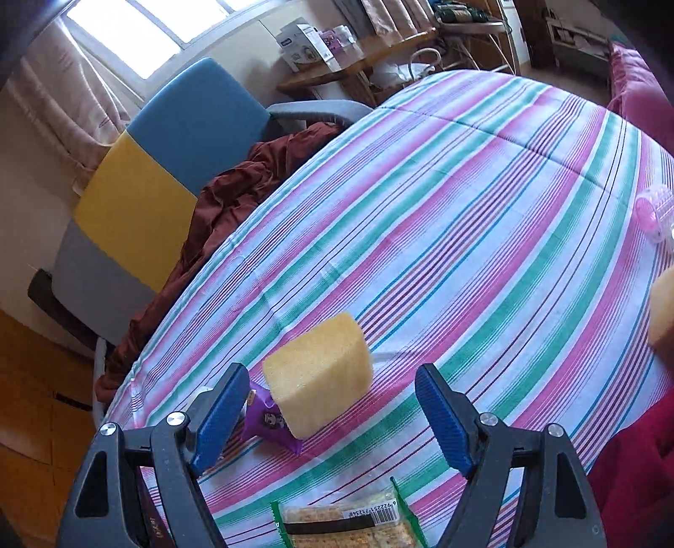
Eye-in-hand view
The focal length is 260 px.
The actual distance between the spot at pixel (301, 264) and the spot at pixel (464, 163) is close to 212 mm.
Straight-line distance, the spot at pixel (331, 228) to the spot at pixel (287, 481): 254 mm.
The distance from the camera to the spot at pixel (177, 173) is 677 mm.
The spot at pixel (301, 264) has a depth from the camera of 276 mm.
